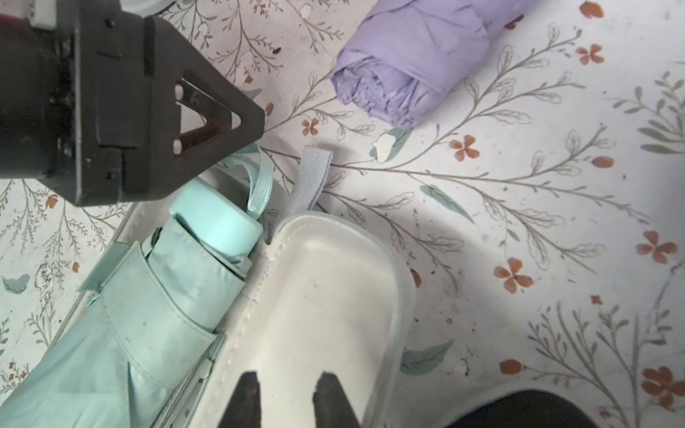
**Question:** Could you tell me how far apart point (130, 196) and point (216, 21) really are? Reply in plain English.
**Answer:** The actual distance between point (130, 196) and point (216, 21) is close to 19.5 centimetres.

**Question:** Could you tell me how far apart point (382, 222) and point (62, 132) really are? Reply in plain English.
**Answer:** The actual distance between point (382, 222) and point (62, 132) is close to 14.8 centimetres.

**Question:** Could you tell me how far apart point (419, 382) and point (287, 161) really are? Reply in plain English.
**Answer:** The actual distance between point (419, 382) and point (287, 161) is close to 12.8 centimetres.

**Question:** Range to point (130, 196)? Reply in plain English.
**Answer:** The distance from the camera to point (130, 196) is 12.2 centimetres.

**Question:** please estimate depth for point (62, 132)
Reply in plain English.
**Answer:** In camera coordinates, point (62, 132) has a depth of 10.8 centimetres.

